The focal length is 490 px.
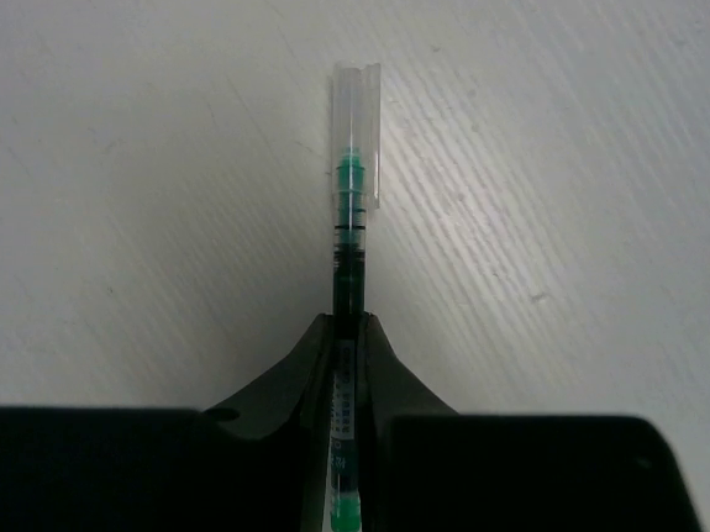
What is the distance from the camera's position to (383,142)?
0.159m

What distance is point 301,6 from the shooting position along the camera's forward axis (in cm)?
15.7

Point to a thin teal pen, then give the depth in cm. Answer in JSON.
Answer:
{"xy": [348, 235], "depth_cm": 15.3}

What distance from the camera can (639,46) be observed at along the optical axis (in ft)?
0.509

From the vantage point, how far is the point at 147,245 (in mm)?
164

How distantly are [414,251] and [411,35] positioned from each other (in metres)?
0.070

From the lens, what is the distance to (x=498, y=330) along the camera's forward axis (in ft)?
0.533

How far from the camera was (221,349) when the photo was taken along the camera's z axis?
6.50 inches

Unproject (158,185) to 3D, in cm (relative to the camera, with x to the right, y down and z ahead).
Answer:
(-6.5, -2.7, 16.2)

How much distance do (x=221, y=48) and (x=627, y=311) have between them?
0.530 ft

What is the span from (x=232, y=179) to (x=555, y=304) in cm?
11.6

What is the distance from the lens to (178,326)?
16.5cm

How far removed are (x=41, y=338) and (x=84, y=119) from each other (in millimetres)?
76

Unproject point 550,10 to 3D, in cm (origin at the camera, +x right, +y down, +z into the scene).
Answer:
(6.4, -8.3, 15.5)

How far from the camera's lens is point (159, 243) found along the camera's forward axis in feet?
0.536
